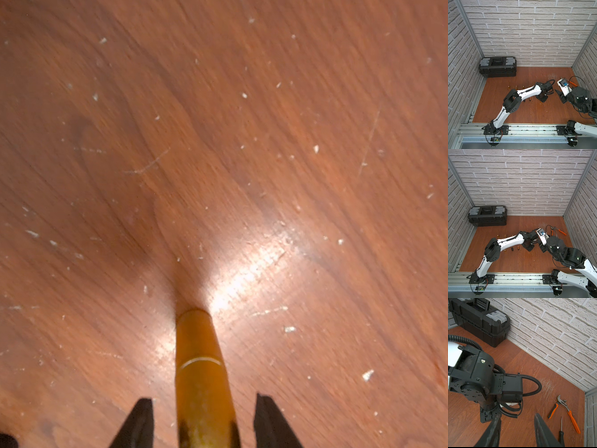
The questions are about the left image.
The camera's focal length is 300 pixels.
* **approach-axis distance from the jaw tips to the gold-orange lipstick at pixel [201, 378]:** 6 mm
